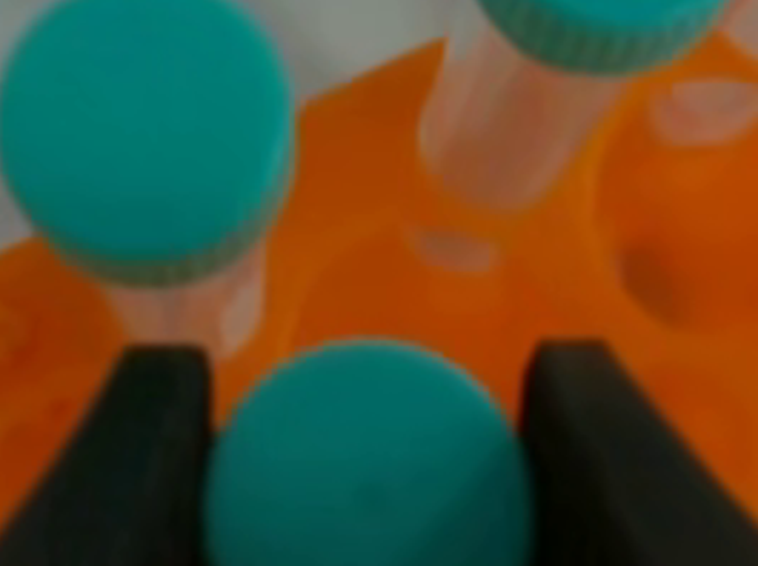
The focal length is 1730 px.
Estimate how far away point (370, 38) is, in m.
0.226
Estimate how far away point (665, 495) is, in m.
0.098
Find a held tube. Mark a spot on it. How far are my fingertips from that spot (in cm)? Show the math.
Where the fingertips would meet: pixel (370, 467), depth: about 12.4 cm
Held tube: pixel (364, 513), depth: about 10.9 cm
Ahead = object depth - fingertip depth = 10.9 - 12.4 = -1.5 cm
Right of the fingertips: about -0.1 cm
Down from the fingertips: about -0.1 cm
Straight-line distance = sqrt(ahead^2 + right^2 + down^2) = sqrt((-1.5)^2 + (-0.1)^2 + (-0.1)^2) = 1.5 cm
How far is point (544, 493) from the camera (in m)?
0.108
